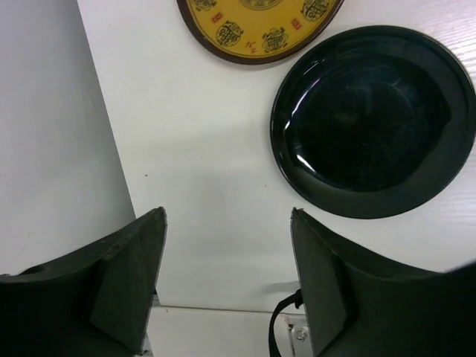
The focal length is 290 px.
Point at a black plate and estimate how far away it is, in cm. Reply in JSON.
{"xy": [374, 111], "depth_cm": 23.1}
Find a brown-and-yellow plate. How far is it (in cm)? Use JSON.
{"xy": [243, 31], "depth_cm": 25.3}
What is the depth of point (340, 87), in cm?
23.4
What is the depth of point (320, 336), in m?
0.096
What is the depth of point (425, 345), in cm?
4.7
